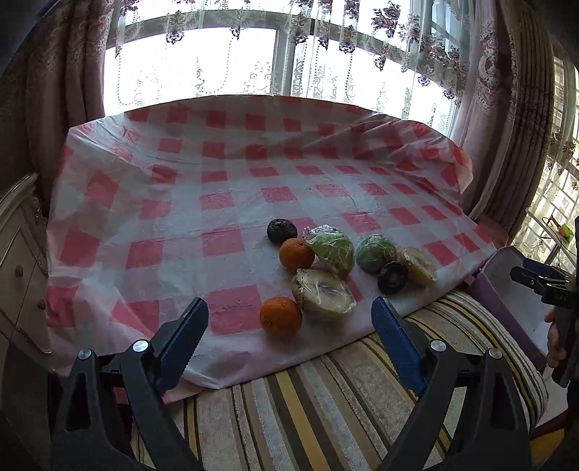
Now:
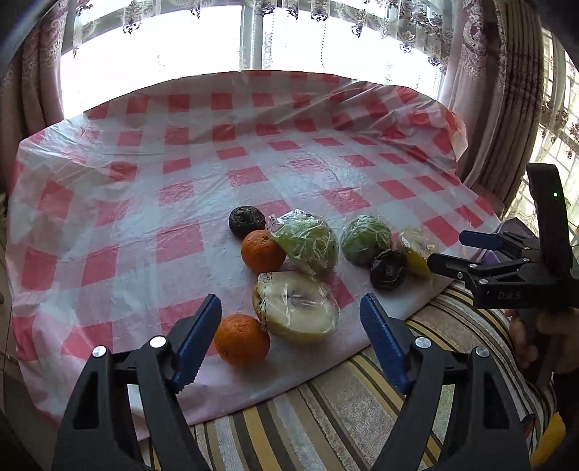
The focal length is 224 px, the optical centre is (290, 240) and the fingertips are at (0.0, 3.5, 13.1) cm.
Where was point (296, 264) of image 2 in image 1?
[325, 264]
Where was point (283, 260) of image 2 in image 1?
[313, 262]
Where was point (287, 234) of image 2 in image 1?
[319, 242]
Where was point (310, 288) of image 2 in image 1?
[333, 282]
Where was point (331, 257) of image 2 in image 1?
[350, 262]
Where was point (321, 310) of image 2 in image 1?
[341, 298]
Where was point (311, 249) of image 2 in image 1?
[336, 254]
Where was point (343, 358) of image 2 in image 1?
[355, 339]
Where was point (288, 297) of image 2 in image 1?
[318, 287]
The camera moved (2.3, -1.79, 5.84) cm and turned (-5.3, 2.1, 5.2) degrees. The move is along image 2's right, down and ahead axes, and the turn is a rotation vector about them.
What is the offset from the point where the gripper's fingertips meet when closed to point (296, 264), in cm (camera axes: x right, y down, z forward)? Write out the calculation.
Match in image 1: (325, 264)
Lens distortion: small
Without the rotation = (325, 264) rotated by (5.3, -2.1, -5.2) degrees = (318, 240)
Parallax in y = 240 - 264 = -24 px
Pixels from centre = 240 - 240 = 0 px
Depth = (focal length · move down - pixels from centre · move ahead) / parallax = (224 · (-1.79) - 0 · 5.84) / (-24) = (-400.96 - 0) / (-24) = -400.96 / (-24) = 16.7 cm
Right of the camera = (x - centre x) · depth / focal length = (296 - 290) · 16.7 / 224 = 0.4 cm
Down from the camera = (y - centre y) · depth / focal length = (264 - 240) · 16.7 / 224 = 1.8 cm
Offset = (right, down, depth) - fingertips = (0.4, 1.8, 16.7) - (0.0, 3.5, 13.1) = (0.4, -1.7, 3.6) cm
Would the fingertips close on that exact spot? no
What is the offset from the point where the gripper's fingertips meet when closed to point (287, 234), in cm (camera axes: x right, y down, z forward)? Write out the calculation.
Match in image 1: (319, 242)
Lens distortion: small
Without the rotation = (319, 242) rotated by (5.3, -2.1, -5.2) degrees = (310, 219)
Parallax in x = 310 - 287 = 23 px
Pixels from centre = 310 - 290 = 20 px
Depth = (focal length · move right - pixels from centre · move ahead) / parallax = (224 · 2.3 - 20 · 5.84) / 23 = (515.2 - 116.8) / 23 = 398.4 / 23 = 17.3 cm
Right of the camera = (x - centre x) · depth / focal length = (287 - 290) · 17.3 / 224 = -0.2 cm
Down from the camera = (y - centre y) · depth / focal length = (234 - 240) · 17.3 / 224 = -0.5 cm
Offset = (right, down, depth) - fingertips = (-0.2, -0.5, 17.3) - (0.0, 3.5, 13.1) = (-0.2, -4.0, 4.2) cm
Would the fingertips close on that exact spot? no
